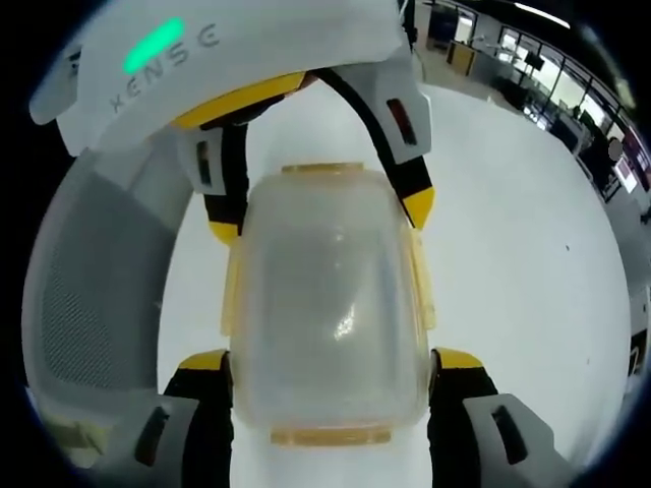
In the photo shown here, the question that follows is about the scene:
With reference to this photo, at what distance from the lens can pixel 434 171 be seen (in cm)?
25.0

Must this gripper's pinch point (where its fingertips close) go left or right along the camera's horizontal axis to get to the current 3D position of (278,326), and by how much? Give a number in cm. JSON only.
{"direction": "left", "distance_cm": 4.7}

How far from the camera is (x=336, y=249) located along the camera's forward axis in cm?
16.2

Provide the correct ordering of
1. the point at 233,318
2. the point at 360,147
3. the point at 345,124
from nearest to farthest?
the point at 233,318, the point at 360,147, the point at 345,124

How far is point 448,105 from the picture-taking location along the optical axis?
0.355m

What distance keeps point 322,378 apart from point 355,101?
0.159 m

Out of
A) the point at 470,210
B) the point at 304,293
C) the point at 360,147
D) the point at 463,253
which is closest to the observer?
the point at 304,293

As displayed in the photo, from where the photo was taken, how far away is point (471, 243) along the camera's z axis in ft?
0.666

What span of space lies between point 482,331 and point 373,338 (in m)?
0.126

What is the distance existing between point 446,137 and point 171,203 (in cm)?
44.4

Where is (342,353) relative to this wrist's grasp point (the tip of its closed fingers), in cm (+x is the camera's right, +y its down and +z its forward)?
(-0.2, 1.4, 0.6)

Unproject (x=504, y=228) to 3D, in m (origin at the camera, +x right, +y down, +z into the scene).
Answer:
(0.227, -0.029, 0.211)

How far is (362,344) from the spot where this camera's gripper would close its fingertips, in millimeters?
16

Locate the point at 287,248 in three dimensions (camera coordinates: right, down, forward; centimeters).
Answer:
(-3.2, -0.1, 16.1)

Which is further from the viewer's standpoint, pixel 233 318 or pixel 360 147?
pixel 360 147

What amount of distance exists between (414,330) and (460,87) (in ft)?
5.617

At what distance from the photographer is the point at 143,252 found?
0.200 meters

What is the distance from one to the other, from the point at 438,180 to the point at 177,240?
13.29 inches

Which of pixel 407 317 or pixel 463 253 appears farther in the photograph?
pixel 463 253

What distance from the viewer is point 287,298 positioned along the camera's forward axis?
0.491 ft

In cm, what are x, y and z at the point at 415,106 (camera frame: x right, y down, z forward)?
(3.9, -6.4, 7.5)

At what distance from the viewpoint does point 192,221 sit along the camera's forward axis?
0.227 metres

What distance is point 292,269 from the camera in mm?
157

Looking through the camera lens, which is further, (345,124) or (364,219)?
(345,124)

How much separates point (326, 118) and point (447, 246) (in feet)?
0.887

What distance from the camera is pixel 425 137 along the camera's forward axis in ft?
0.289

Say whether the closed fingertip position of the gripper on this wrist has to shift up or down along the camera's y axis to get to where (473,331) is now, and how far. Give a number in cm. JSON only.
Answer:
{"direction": "down", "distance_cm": 2.3}
